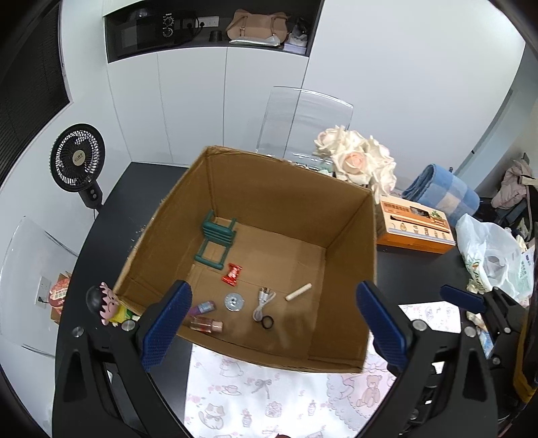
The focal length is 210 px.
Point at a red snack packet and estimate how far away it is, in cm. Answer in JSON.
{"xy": [230, 277], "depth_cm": 39.8}
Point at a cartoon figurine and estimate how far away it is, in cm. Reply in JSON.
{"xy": [114, 309], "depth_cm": 28.2}
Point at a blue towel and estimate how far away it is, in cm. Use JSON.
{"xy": [436, 189], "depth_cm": 67.2}
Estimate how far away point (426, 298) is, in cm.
45.2
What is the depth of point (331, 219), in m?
0.393
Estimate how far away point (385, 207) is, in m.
0.516
